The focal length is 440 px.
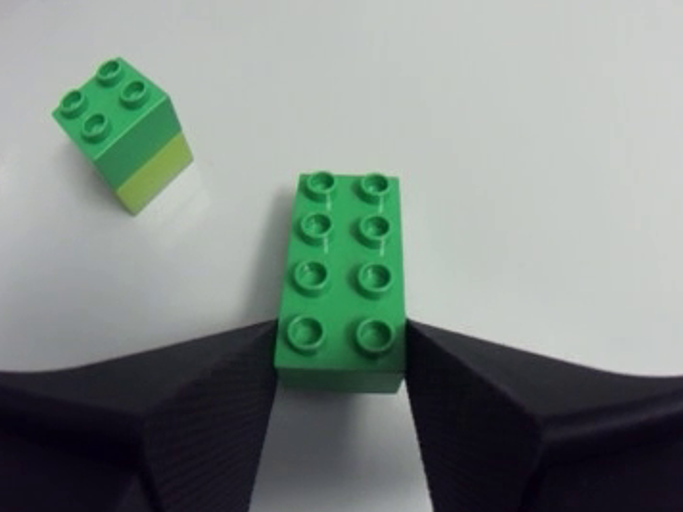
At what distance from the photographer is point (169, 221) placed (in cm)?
14.7

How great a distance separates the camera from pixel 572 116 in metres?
0.177

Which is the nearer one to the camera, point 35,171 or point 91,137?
point 91,137

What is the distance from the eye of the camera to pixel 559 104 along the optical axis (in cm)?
17.9

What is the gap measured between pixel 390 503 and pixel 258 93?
0.160 meters

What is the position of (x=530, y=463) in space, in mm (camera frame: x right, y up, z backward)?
(20, -23, -41)

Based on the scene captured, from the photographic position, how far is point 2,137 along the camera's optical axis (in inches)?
6.10

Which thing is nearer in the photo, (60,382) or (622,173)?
(60,382)

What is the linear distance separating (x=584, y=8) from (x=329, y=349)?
0.853 ft

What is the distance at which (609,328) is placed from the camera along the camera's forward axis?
0.143m

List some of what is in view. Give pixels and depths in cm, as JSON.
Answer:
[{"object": "green brick", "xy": [342, 257], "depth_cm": 11.9}]

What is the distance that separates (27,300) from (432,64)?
0.644 ft

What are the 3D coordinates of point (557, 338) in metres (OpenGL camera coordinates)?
(0.077, -0.031, -0.141)

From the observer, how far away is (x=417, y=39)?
0.610 ft

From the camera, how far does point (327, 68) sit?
175 millimetres

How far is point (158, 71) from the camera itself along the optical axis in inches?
6.72

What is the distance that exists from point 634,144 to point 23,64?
319 millimetres
